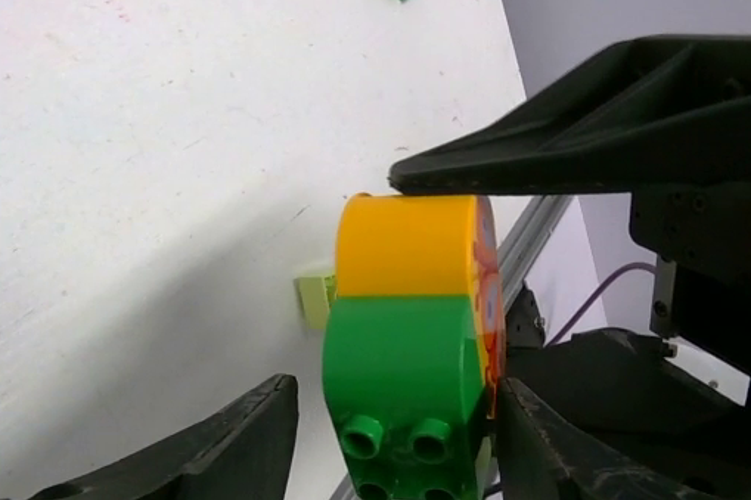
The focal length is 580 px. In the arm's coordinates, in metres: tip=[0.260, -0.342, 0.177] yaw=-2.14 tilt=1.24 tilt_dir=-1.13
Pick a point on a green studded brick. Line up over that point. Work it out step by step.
Green studded brick: at (405, 385)
Where the gripper would land: (78, 372)
Offset right in the picture ~ -0.020 m (measured parallel to the ground, though from here the point appears right of the landing spot)
Offset up in the picture ~ 0.001 m
Picture right, in the arm's axes = (cos(yaw), sin(yaw)) = (cos(-2.14), sin(-2.14)) = (-0.539, -0.842)
Picture up, in the arm's axes = (-sin(yaw), cos(yaw)) = (0.842, -0.539)
Move = offset right * picture right + offset up * picture up = -0.020 * (-0.539, -0.842) + 0.001 * (0.842, -0.539) = (0.012, 0.016) m
New position = tip + move = (0.260, -0.342) + (0.012, 0.016) = (0.272, -0.326) m
Distance to move = sqrt(0.012**2 + 0.016**2) = 0.02000 m
Already lined up (within 0.02 m)? 0.02000 >= 0.02, so no
